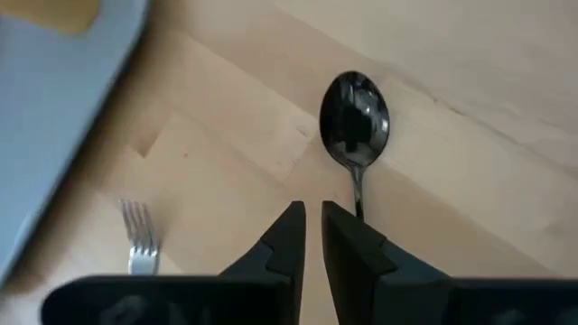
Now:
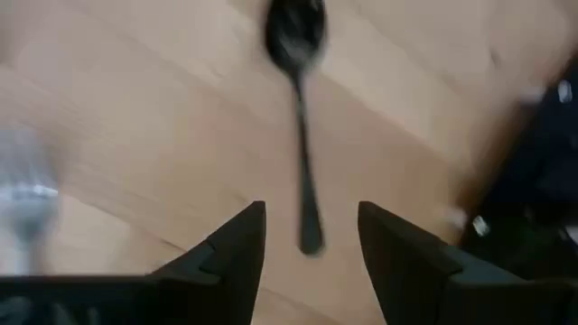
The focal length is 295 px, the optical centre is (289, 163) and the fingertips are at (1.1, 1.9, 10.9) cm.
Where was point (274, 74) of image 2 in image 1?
[334, 166]
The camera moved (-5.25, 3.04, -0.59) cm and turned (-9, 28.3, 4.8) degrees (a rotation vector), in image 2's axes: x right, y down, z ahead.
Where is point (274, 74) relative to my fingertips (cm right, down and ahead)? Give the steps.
Same point in image 1: (334, 166)
Lens distortion: small
Without the rotation = (334, 166) rotated by (9, -28.3, -4.8) degrees = (181, 120)
Shift in x = 181 - 274 = -93 px
Pixels from centre = 181 - 289 = -108 px
Depth = (focal length * move right - pixels from centre * move ahead) / shift = (295 * (-5.25) - (-108) * (-0.59)) / (-93) = (-1548.75 - 63.72) / (-93) = -1612.47 / (-93) = 17.3 cm
Right of the camera = (x - centre x) * depth / focal length = (274 - 289) * 17.3 / 295 = -0.9 cm
Down from the camera = (y - centre y) * depth / focal length = (74 - 163) * 17.3 / 295 = -5.2 cm
Offset = (right, down, depth) - fingertips = (-0.9, -5.2, 17.3) - (1.1, 1.9, 10.9) = (-2.0, -7.1, 6.4) cm
Would the fingertips close on that exact spot? no
